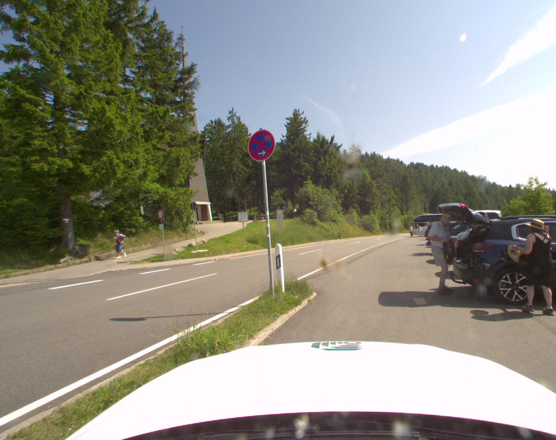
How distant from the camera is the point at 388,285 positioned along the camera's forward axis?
7.22 metres

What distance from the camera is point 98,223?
74.5ft

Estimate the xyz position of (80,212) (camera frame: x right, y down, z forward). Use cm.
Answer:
(-1122, -41, 2037)

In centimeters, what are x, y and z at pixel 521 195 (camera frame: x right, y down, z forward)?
(1608, -160, 1776)

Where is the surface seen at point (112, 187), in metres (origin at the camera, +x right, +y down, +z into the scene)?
(-8.92, -1.76, 19.04)

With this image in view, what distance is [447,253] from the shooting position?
6061 millimetres

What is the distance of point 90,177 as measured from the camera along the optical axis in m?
18.2

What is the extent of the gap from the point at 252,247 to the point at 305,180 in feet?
109

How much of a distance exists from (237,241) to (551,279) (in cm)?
2357

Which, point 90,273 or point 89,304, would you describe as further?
point 90,273

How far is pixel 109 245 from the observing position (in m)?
22.2

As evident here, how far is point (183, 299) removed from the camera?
7115mm

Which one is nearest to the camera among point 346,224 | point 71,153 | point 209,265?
point 209,265

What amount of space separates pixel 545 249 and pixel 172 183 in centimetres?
3103

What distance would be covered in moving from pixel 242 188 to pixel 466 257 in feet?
190

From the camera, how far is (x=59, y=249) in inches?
781

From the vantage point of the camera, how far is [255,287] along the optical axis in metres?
7.89

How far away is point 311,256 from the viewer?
16.4 meters

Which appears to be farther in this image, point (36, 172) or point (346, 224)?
point (346, 224)

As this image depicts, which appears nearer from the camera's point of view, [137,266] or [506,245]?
[506,245]

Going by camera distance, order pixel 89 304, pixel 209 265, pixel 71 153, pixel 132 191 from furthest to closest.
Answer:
pixel 132 191 → pixel 71 153 → pixel 209 265 → pixel 89 304

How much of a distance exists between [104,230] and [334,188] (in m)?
41.2

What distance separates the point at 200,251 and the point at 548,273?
62.1 feet
